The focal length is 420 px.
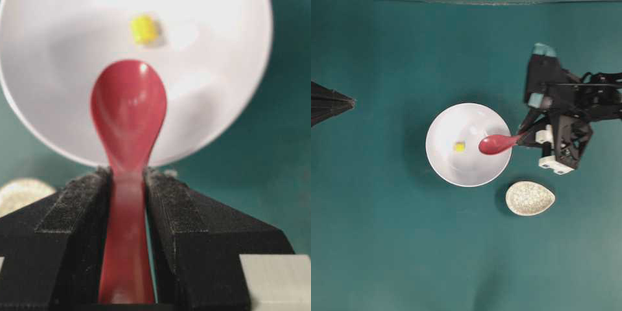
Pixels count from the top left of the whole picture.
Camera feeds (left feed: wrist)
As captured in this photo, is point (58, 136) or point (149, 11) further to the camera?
point (149, 11)

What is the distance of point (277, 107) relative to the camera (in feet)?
0.913

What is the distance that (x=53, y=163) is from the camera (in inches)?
11.70

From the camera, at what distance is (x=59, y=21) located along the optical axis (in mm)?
268

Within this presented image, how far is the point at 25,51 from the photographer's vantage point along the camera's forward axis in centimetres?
25.0

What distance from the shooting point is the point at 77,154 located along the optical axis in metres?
0.226

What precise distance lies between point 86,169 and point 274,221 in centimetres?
13.0

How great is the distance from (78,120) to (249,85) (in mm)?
105

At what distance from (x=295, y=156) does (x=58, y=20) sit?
17.5cm

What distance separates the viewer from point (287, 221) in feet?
0.894

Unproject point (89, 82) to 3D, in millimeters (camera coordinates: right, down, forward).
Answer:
(-44, -48, 276)

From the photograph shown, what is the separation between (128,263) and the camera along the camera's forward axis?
5.49 inches

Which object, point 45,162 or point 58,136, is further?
point 45,162

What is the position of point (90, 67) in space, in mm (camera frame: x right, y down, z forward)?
(-43, -58, 279)

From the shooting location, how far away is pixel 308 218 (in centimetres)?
27.1

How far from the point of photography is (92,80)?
0.277 m

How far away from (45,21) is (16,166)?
0.105m

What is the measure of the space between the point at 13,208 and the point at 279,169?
0.176 m

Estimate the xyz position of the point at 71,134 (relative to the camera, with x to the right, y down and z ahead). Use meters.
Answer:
(-0.049, -0.012, 0.243)

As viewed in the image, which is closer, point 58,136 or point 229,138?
point 58,136

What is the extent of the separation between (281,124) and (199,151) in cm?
5.6
